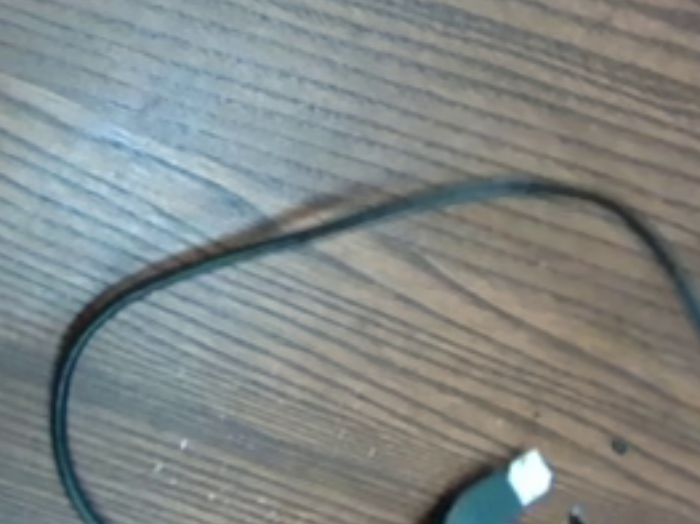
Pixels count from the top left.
(1) the camera and the surface at (6, 73) less than 0.1 m apart? (Y/N)
Solution: N.
(2) Depth reading at the surface at (150, 402)?
Solution: Roughly 0.262 m.
(3) distance from camera to the surface at (677, 49)?
Solution: Roughly 0.341 m.
(4) Along the viewing direction, how far away is the surface at (496, 25)?
Solution: Roughly 0.308 m.
(5) Depth check: which is nearer the camera, the surface at (35, 75) or the surface at (618, 480)?
Solution: The surface at (35, 75).
(6) Tell me how far it is between the surface at (570, 19) and the surface at (677, 49).
Solution: Roughly 0.045 m.
